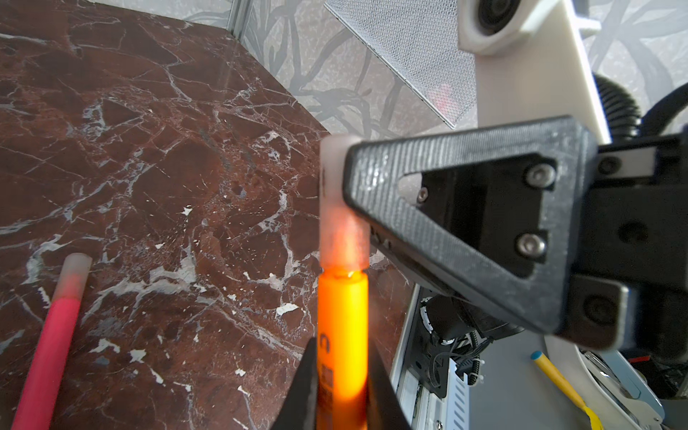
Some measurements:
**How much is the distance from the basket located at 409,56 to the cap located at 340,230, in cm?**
58.5cm.

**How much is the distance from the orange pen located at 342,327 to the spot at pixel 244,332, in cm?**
21.9cm.

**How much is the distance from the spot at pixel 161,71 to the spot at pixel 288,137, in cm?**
22.3cm.

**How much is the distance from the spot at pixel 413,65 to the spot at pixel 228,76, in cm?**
39.6cm.

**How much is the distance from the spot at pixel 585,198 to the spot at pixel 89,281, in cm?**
32.0cm.

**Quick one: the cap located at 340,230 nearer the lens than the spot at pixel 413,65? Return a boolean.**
True

